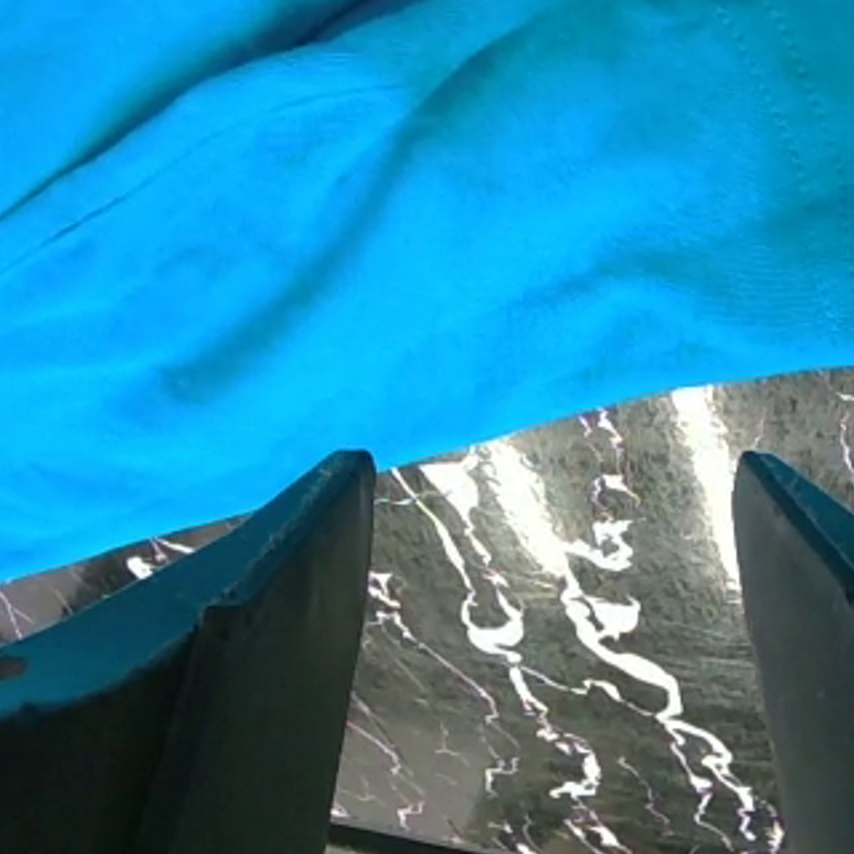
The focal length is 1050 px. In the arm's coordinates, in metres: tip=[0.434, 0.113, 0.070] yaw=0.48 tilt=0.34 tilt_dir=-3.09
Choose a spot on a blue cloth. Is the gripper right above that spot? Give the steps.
Blue cloth: at (236, 81)
Spot straight below the gripper: (644, 248)
Offset right in the picture ≈ -0.072 m
Offset up in the picture ≈ 0.027 m
Picture right, in the arm's axes = (cos(yaw), sin(yaw)) = (cos(0.48), sin(0.48)) = (0.887, 0.462)
Picture up, in the arm's axes = (-sin(yaw), cos(yaw)) = (-0.462, 0.887)
Move = offset right · picture right + offset up · picture up = -0.072 · (0.887, 0.462) + 0.027 · (-0.462, 0.887) = (-0.076, -0.009) m
New position = tip + move = (0.434, 0.113) + (-0.076, -0.009) = (0.358, 0.104) m
Length of the move = √((-0.076)² + (-0.009)²) = 0.077 m
Lined up (within 0.02 m)? 0.077 ≥ 0.02, so no
